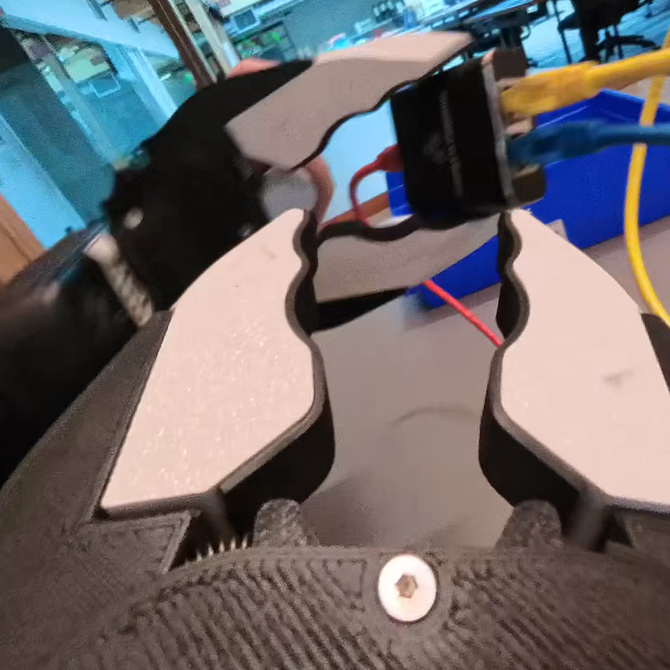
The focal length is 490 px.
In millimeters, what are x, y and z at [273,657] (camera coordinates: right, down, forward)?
(-4, 28, 53)

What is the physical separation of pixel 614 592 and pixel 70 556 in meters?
0.060

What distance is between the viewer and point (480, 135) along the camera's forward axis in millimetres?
150

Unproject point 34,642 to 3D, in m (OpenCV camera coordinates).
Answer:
(-0.028, 0.029, 0.061)

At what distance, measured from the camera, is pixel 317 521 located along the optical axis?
37.1 centimetres

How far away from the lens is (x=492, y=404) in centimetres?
7.4

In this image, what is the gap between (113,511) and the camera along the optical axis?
0.231 feet

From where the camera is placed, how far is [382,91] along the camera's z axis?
6.34 inches

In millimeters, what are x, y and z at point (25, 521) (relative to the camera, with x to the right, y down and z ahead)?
(-35, 20, 71)

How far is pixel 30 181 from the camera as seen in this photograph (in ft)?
16.157

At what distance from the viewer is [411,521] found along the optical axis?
1.083 feet

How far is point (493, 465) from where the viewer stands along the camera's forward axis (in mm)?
79

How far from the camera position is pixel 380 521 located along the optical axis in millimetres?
342
